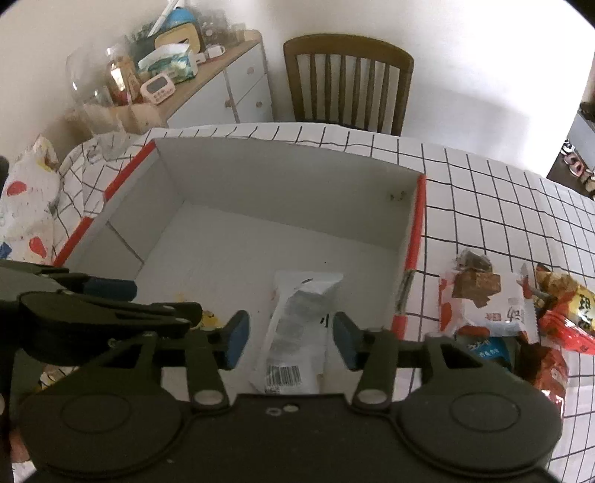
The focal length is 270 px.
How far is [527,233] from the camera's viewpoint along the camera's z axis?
0.26 meters

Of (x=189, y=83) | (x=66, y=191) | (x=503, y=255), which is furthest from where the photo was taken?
(x=189, y=83)

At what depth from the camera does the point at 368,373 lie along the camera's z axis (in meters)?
0.07

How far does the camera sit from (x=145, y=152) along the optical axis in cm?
25.0

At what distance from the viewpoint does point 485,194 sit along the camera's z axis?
29.7 cm

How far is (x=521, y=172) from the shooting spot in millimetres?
315

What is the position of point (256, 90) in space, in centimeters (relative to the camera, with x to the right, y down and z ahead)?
(-12.0, -54.6, 80.6)

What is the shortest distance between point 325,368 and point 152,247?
9.22 inches

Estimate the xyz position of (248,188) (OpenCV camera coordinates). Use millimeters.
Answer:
(-44, -65, 272)

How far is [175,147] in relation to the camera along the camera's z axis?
0.26 meters

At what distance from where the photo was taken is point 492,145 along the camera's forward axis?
83.6 centimetres

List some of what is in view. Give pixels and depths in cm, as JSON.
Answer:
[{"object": "cluttered sideboard", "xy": [208, 74], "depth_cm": 56.9}, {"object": "wooden chair", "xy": [349, 82], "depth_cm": 80.9}, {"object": "tablecloth", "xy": [502, 208], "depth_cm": 28.2}]

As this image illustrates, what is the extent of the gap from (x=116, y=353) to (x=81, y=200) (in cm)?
44.7

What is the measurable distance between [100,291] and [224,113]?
0.65 meters

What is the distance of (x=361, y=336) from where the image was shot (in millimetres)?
96

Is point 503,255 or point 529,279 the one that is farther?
point 503,255

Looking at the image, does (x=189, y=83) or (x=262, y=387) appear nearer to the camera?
(x=262, y=387)

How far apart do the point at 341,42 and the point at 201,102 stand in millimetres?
505
